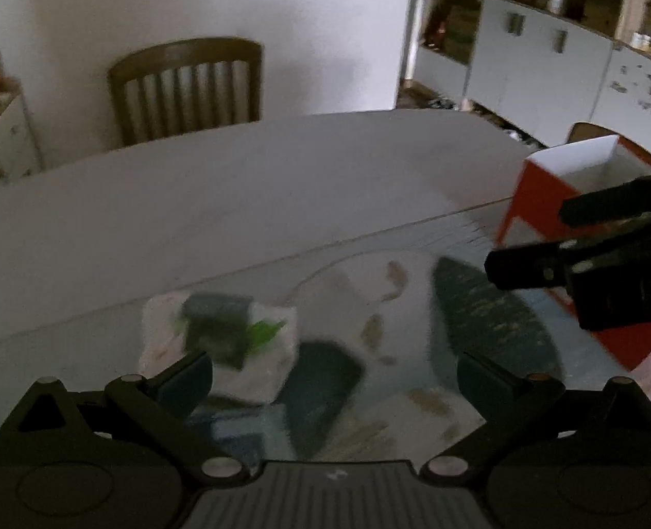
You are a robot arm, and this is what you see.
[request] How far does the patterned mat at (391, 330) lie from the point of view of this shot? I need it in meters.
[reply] The patterned mat at (391, 330) sits about 0.305 meters away.
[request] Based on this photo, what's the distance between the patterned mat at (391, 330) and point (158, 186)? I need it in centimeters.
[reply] 32.0 centimeters or so.
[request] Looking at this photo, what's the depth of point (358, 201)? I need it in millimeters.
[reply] 430 millimeters or so.
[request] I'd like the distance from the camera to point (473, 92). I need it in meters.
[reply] Its depth is about 2.401 meters.
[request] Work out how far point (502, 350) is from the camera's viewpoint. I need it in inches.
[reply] 11.6 inches or so.
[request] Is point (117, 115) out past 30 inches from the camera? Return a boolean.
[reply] true
